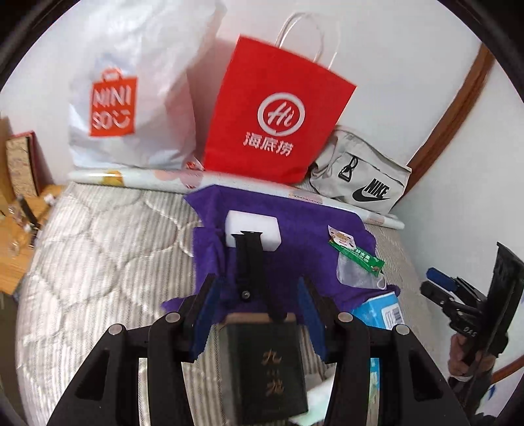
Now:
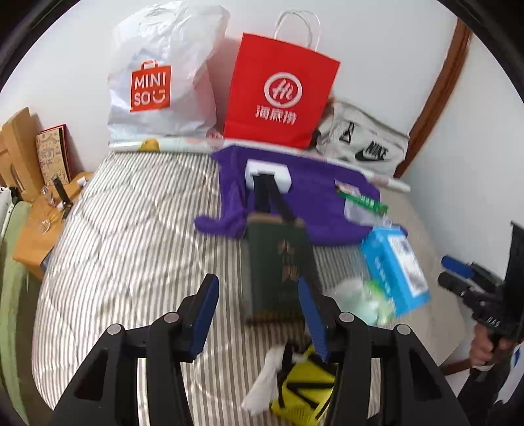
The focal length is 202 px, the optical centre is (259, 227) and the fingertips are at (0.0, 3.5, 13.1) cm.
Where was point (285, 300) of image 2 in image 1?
[269, 413]
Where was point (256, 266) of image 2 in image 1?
[237, 371]
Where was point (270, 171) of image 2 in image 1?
[256, 229]
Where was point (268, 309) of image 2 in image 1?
[250, 423]
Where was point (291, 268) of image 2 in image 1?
[276, 382]
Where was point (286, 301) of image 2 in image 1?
[269, 414]
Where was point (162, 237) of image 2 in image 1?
[129, 315]
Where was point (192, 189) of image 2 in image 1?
[161, 246]
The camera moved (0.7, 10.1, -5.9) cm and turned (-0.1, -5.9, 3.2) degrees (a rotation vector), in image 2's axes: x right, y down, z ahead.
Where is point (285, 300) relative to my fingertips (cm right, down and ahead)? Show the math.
Match in image 1: (269, 413)
Lens distortion: too large to triangulate
Estimated depth ≈ 18.5 cm
Right of the camera ≈ 2.5 cm
Down from the camera ≈ 7.0 cm
From the fingertips = (right, down, depth) - fingertips = (2.5, 7.0, 18.5) - (0.0, 3.5, 13.1) = (2.5, 3.5, 5.4) cm
Would the fingertips close on that exact spot? no
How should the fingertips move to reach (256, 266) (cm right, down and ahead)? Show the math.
Match in image 1: (237, 371)
Lens distortion: too large to triangulate
Estimated depth ≈ 20.3 cm
Right of the camera = (x - centre x) * depth / focal length = (256 - 259) * 20.3 / 202 = -0.3 cm
Down from the camera = (y - centre y) * depth / focal length = (266 - 227) * 20.3 / 202 = 3.9 cm
From the fingertips = (right, down, depth) - fingertips = (-0.3, 3.9, 20.3) - (0.0, 3.5, 13.1) = (-0.3, 0.4, 7.2) cm
Would the fingertips close on that exact spot? no
